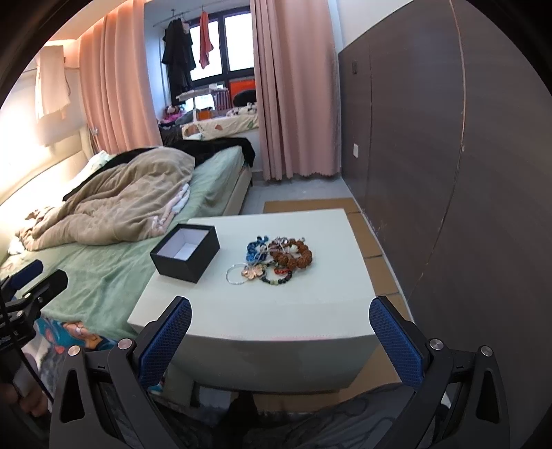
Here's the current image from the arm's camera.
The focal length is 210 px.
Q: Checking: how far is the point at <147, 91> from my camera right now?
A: ~54.5 inches
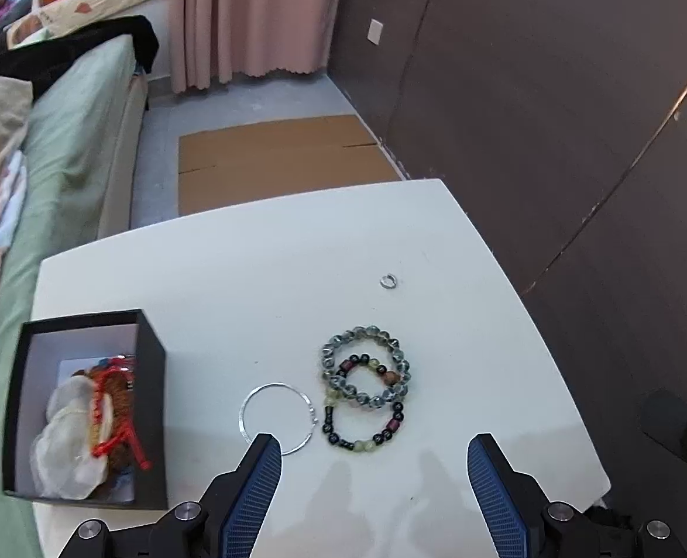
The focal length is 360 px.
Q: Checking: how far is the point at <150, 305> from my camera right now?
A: ~10.3 inches
